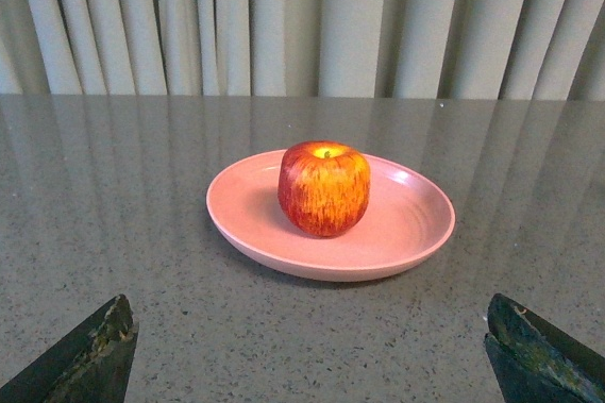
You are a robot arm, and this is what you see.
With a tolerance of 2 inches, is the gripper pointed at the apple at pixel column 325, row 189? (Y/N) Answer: N.
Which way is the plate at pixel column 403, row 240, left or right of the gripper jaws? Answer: Right.
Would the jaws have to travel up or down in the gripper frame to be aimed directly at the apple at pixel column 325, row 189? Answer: Down.
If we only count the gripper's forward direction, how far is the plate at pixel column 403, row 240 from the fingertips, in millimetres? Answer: 196 millimetres.
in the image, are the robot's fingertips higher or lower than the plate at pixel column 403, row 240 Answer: Lower.
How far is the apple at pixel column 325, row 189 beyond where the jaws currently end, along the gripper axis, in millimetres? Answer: 187 millimetres.
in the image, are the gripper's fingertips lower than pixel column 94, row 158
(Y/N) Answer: Y.
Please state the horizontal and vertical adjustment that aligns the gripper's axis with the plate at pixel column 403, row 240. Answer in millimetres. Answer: Right by 99 millimetres, then down by 115 millimetres.
